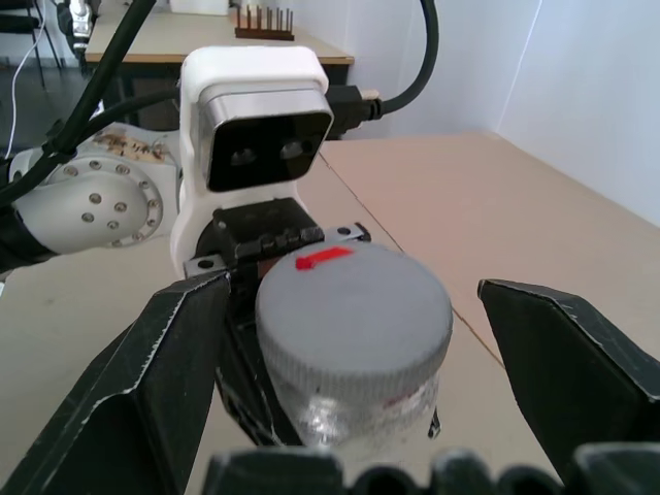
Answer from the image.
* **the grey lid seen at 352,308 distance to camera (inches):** 3.8
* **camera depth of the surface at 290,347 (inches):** 3.5
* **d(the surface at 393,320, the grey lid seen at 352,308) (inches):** 0.4
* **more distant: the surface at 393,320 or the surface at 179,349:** surface at 393,320
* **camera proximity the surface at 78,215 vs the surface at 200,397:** surface at 200,397
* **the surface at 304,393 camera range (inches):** 3.4
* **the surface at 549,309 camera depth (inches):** 3.0
